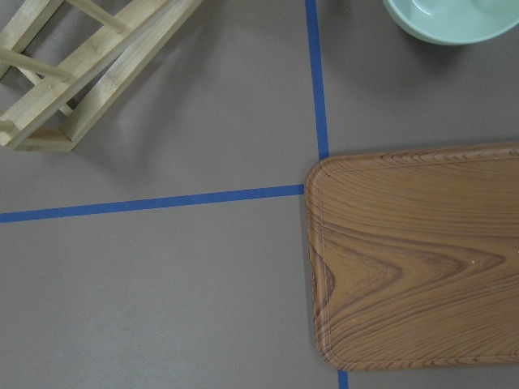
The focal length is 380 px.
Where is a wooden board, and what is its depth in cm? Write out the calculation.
Position in the image: (413, 231)
Edge pixels: (411, 152), (421, 366)
Size in pixels = sqrt((421 - 411)^2 + (366 - 152)^2) = 214 px
True size: about 21.2 cm
Distance from the camera = focal length * true size / size in pixels = 380 * 21.2 / 214 = 37.6 cm
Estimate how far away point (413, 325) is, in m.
0.371
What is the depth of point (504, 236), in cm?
35.4
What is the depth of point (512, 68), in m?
0.347
